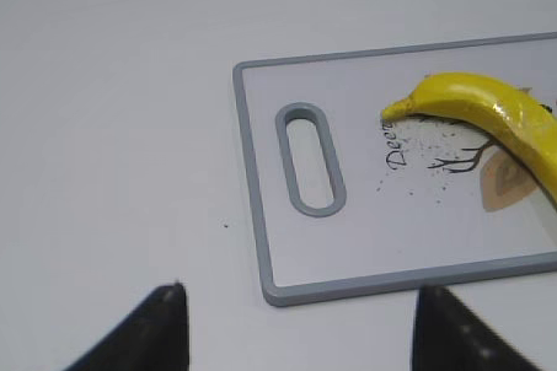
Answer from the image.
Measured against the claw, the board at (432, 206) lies right.
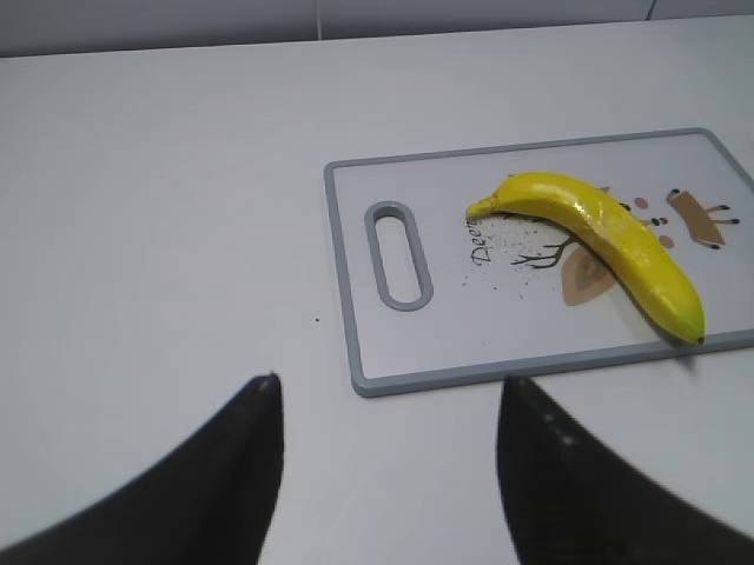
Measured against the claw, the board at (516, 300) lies right.
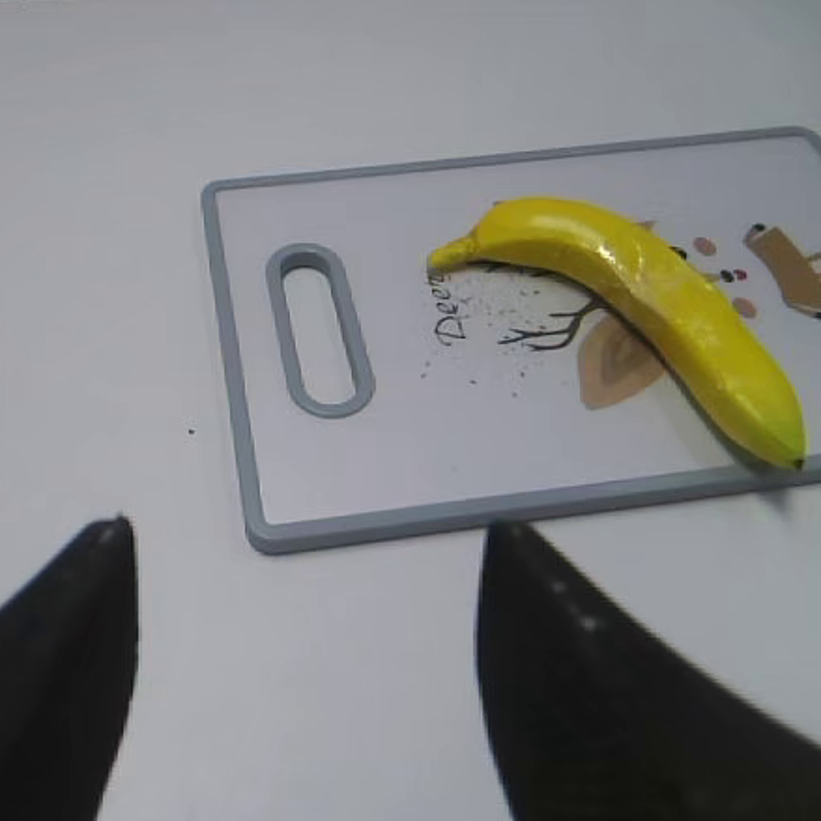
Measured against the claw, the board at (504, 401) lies right.
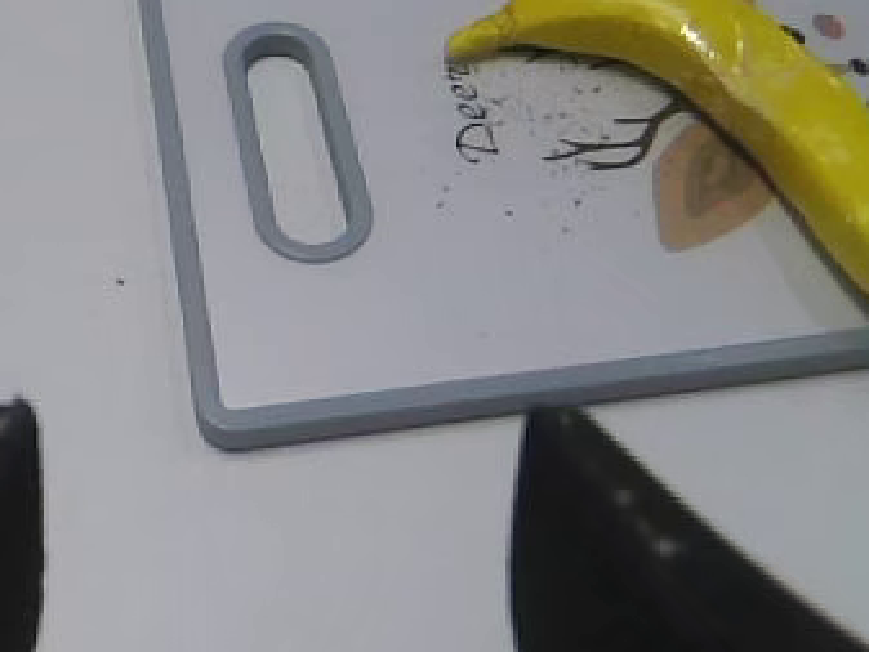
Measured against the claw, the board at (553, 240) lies right.
